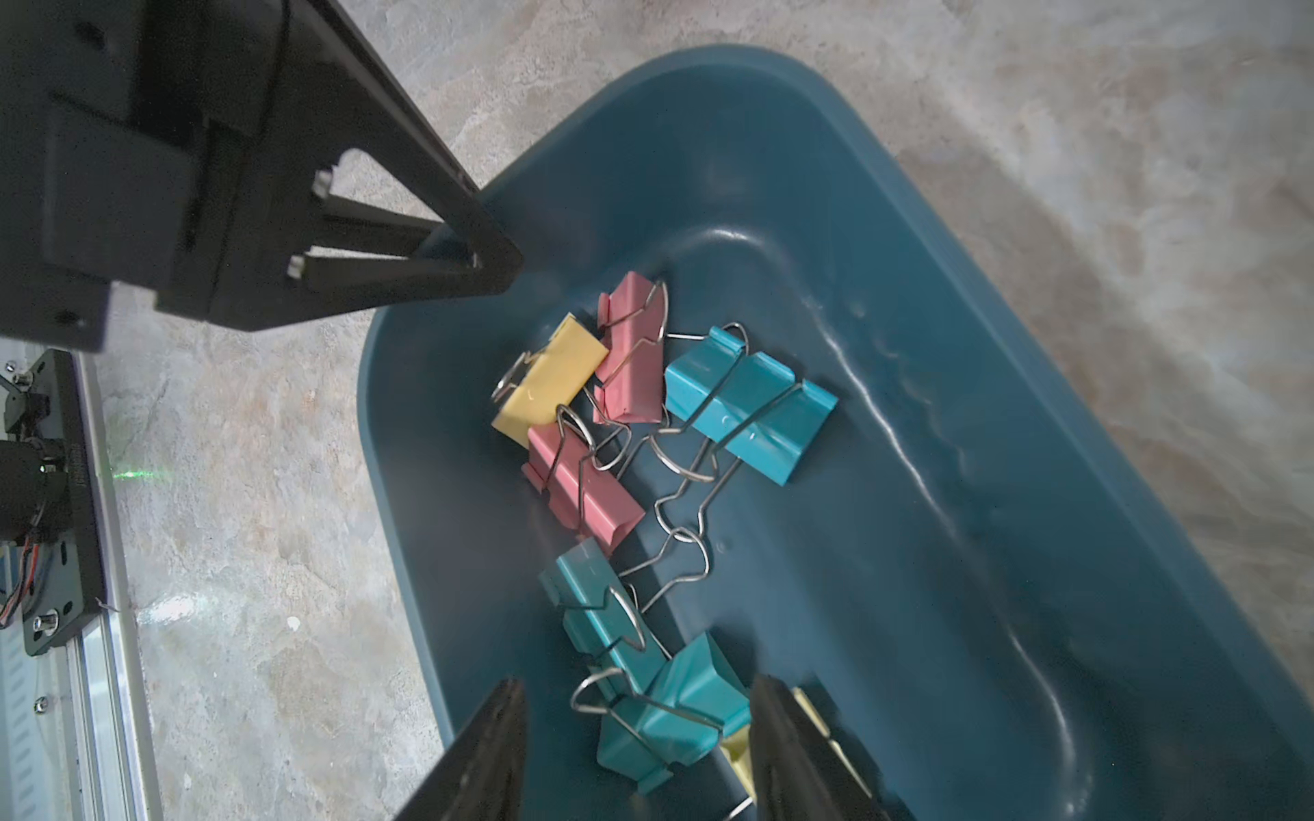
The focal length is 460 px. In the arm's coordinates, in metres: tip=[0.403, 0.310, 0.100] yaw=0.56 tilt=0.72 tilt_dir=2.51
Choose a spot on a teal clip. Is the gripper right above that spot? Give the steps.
Teal clip: pixel (668, 716)
Going straight down, the gripper lands at: (702, 631)
Gap right in the image ≈ -0.010 m
Gap up in the image ≈ -0.024 m
Image right, in the arm's axes = (cos(yaw), sin(yaw)) = (cos(0.56), sin(0.56)) = (0.847, 0.531)
Image up, in the arm's axes = (-sin(yaw), cos(yaw)) = (-0.531, 0.847)
Move = gap right × image right + gap up × image up = -0.010 × (0.847, 0.531) + (-0.024) × (-0.531, 0.847) = (0.004, -0.026) m
Target = tip + move = (0.403, 0.310) + (0.004, -0.026) = (0.407, 0.284) m
Distance to move = √(0.004² + (-0.026)²) = 0.026 m
Lined up (within 0.02 m)? 0.026 ≥ 0.02, so no
